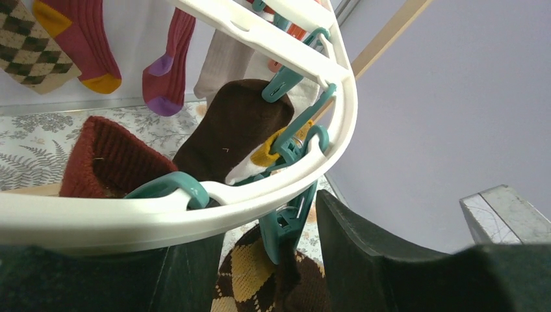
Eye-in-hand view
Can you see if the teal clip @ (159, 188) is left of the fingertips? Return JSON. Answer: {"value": true}
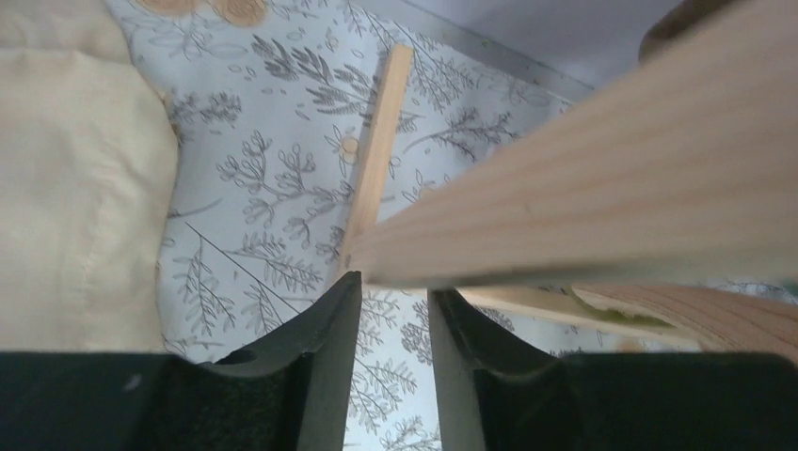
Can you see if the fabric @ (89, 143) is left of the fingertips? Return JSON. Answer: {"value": true}
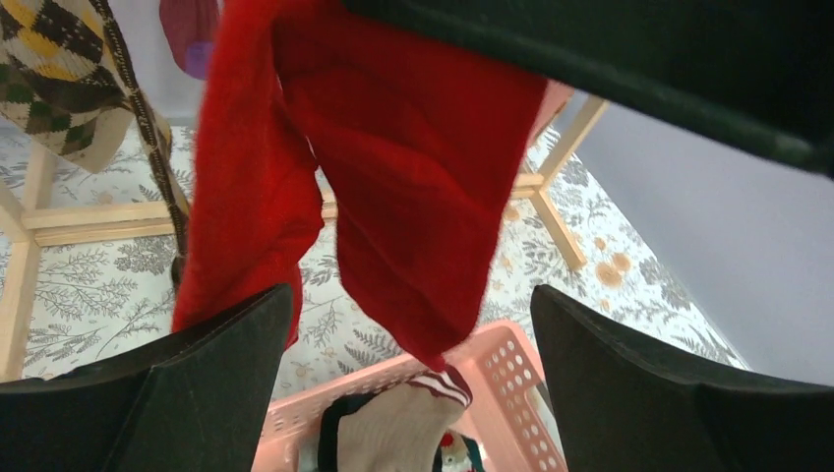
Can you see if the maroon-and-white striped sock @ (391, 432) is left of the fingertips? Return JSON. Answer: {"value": true}
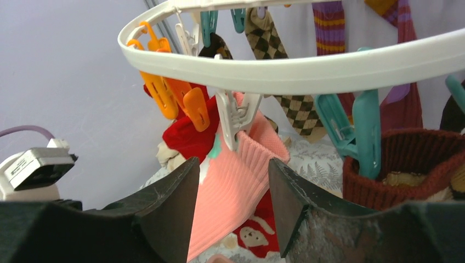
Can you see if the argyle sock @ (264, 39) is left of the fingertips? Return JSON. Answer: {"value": false}
